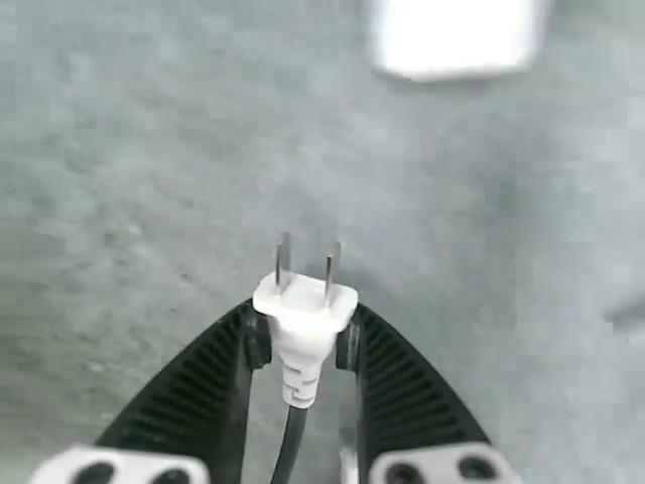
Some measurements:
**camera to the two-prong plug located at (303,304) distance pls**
108 mm

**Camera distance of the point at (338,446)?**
180 mm

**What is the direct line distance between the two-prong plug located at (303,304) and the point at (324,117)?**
50 mm

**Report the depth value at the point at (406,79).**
119 mm

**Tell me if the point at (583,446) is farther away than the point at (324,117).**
Yes

